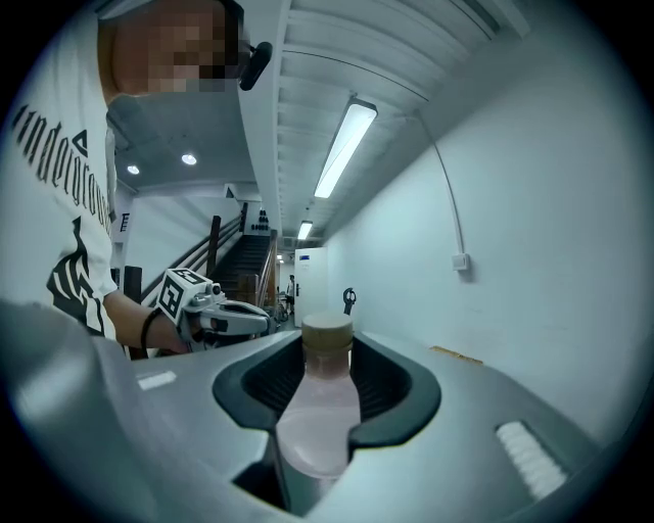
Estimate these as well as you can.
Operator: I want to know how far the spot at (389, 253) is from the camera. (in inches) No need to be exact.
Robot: Around 58 inches.
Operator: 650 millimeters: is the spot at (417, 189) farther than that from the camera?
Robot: Yep
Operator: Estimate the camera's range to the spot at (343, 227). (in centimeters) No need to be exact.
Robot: About 277 centimeters from the camera.
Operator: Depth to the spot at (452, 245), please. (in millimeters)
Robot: I'd say 807 millimeters.
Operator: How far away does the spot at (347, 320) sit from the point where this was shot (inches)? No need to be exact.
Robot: I'd say 4 inches.
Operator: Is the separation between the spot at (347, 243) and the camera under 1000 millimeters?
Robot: Nope
